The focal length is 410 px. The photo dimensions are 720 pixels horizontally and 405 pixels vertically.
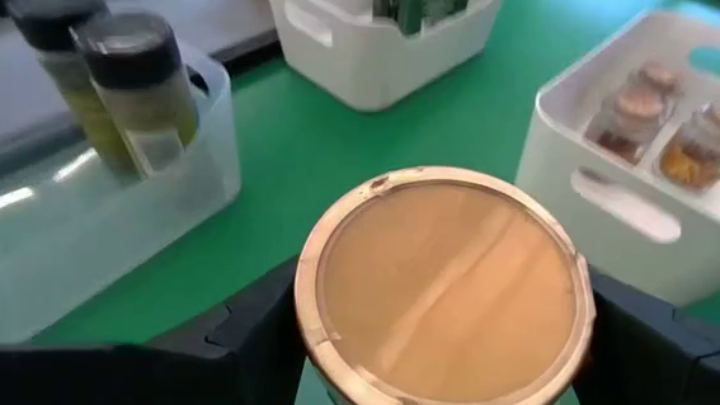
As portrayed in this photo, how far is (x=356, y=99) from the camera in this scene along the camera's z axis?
0.34 meters

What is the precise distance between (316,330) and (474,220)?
3.9 cm

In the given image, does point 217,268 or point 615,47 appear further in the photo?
point 615,47

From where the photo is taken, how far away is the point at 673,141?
0.28m

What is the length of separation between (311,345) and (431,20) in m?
0.37

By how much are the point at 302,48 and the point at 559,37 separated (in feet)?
0.93

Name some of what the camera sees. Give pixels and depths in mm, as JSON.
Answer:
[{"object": "lid", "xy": [304, 302], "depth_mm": 78}, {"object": "wide tan-topped round jar", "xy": [443, 292], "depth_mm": 78}]

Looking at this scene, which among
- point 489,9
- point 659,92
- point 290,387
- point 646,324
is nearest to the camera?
point 646,324

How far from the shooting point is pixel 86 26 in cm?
22.0

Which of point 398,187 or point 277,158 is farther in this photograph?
point 277,158

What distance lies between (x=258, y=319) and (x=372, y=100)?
0.29 metres

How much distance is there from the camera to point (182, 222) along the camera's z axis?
0.870 ft

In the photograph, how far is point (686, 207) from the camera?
0.594ft

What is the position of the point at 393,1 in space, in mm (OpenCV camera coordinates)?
(33, -198, 402)

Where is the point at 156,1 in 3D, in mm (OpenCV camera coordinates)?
(-229, -227, 472)

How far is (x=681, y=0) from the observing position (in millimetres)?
500

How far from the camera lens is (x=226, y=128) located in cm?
25.4

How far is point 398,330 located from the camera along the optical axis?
0.07m
